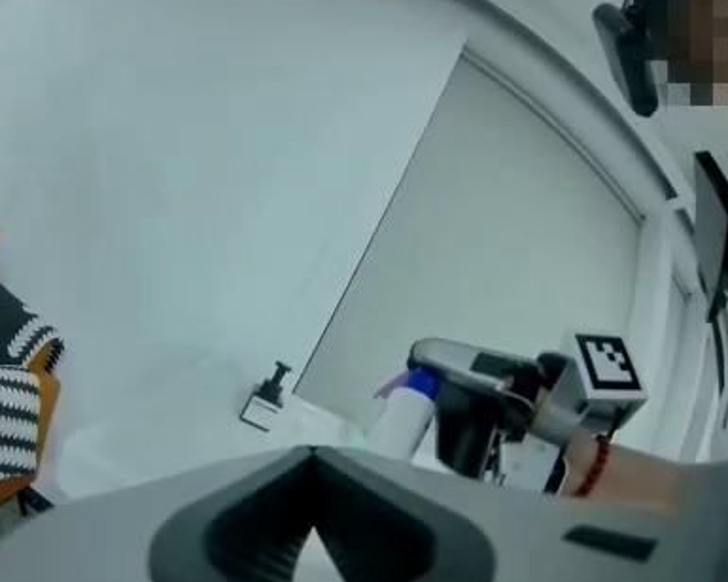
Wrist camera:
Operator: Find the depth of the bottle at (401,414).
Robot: In camera coordinates, the bottle at (401,414) has a depth of 0.229m.
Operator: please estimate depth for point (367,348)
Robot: The distance between the lens and point (367,348) is 0.889m.
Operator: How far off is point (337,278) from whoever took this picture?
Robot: Judging by eye, point (337,278) is 0.741m from the camera.
